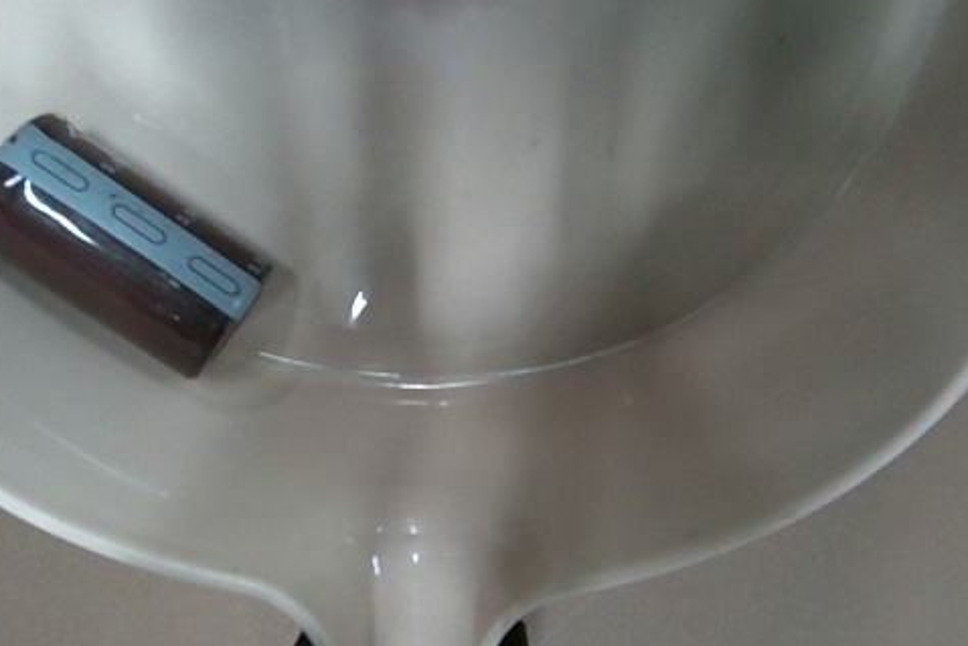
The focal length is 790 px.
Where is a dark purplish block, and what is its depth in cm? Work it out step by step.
Pixel: (116, 246)
Endpoints: (72, 303), (153, 184)
Apparent span = √((153 − 72)² + (303 − 184)²) = 144 px
Real span ≈ 3.0 cm
Depth = focal length × real span / apparent span = 790 × 3.0 / 144 = 16.5 cm
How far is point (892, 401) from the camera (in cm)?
13.4
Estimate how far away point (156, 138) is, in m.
0.17
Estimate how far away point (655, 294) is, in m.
0.18
